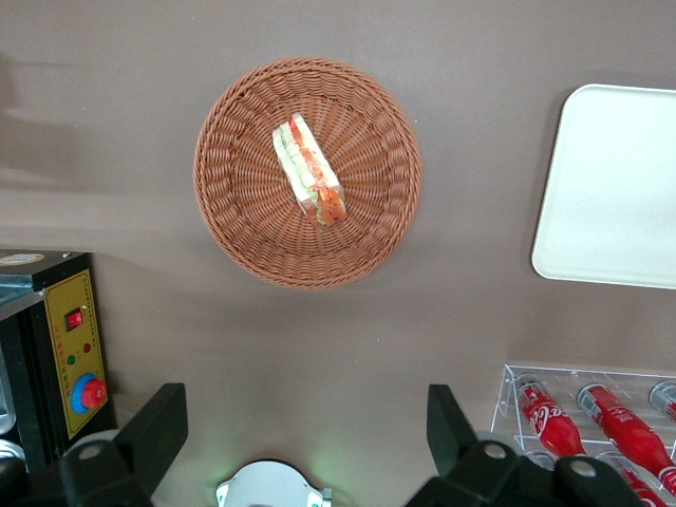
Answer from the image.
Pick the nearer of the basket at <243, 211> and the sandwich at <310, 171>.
the sandwich
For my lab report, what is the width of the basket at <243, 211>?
around 29 centimeters
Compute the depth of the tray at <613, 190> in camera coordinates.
around 57 centimeters
